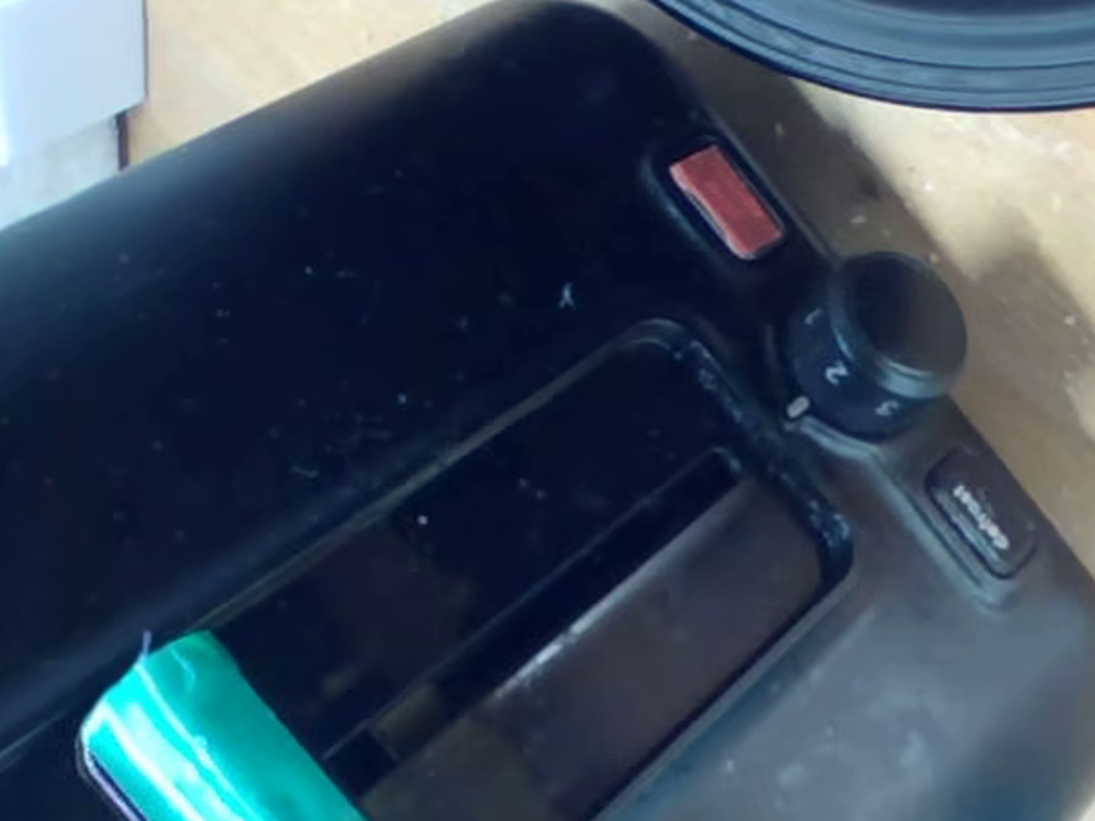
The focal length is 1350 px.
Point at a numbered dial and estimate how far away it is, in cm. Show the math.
Position in the image: (874, 346)
Edges: (826, 279), (924, 406)
Size in pixels = √((924 − 826)² + (406 − 279)²) = 160 px
Actual size ≈ 3.3 cm
Distance = focal length × actual size / size in pixels = 1350 × 3.3 / 160 = 27.8 cm
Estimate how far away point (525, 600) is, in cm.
23.2
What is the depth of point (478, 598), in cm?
22.8
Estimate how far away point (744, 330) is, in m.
0.280
